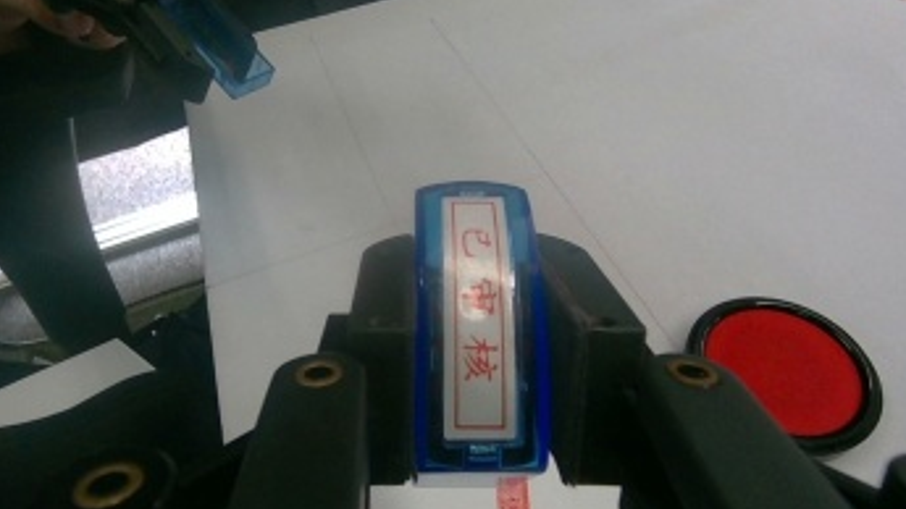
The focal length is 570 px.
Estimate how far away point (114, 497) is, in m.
0.055
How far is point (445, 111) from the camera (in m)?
0.376
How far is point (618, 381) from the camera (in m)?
0.076
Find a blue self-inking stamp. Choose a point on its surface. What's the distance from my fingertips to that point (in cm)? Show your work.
Where the fingertips would meet: at (464, 284), depth ~ 11.2 cm
Blue self-inking stamp: at (479, 284), depth ~ 9.1 cm
Ahead = object depth - fingertip depth = 9.1 - 11.2 = -2.1 cm
Right of the fingertips ~ 0.1 cm
Down from the fingertips ~ -0.1 cm
Total distance = sqrt(ahead**2 + right**2 + down**2) = sqrt((-2.1)**2 + 0.1**2 + (-0.1)**2) = 2.1 cm
